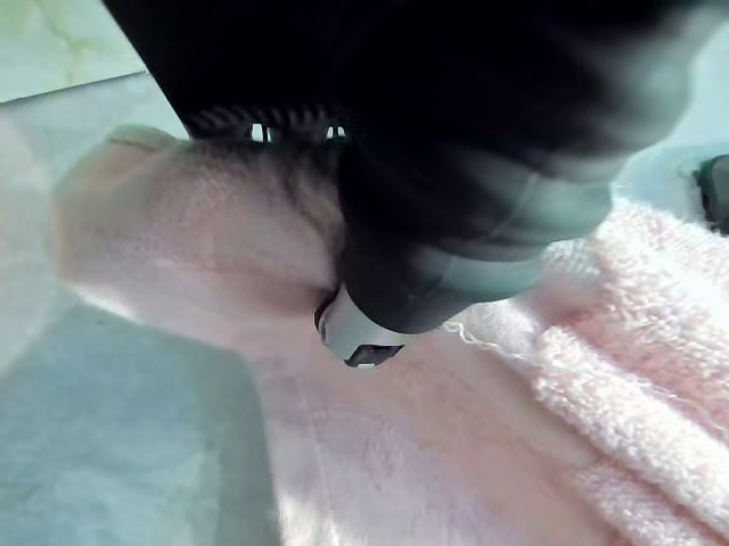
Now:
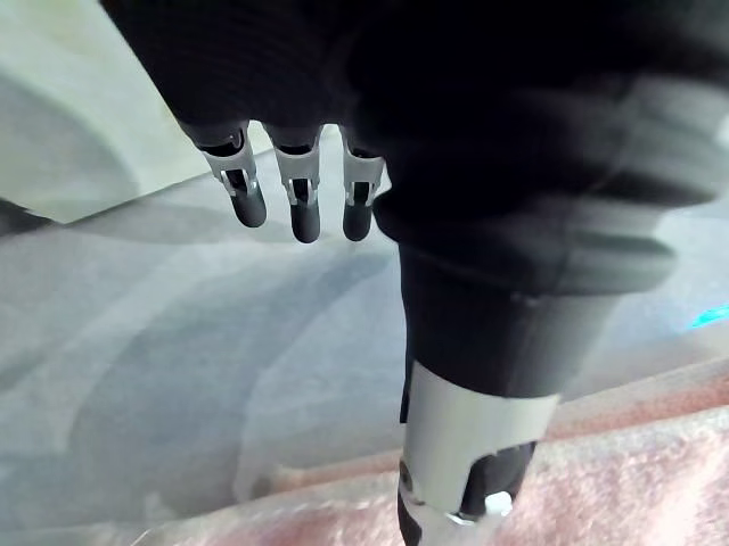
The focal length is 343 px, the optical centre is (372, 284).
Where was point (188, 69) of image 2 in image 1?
on the gripper
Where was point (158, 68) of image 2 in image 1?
on the gripper
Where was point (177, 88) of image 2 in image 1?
on the gripper
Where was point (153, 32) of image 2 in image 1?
on the gripper
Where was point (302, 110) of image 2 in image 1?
on the gripper
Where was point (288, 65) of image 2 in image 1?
on the gripper
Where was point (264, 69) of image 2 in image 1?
on the gripper
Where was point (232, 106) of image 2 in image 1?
on the gripper
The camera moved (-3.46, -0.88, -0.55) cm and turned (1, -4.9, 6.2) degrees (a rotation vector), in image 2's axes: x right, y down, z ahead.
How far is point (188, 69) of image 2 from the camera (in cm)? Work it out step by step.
Match in image 1: it moves with the camera, so can't triangulate
Depth ~ 6.3 cm
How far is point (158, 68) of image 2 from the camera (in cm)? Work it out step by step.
Match in image 1: it moves with the camera, so can't triangulate
Depth ~ 6.5 cm
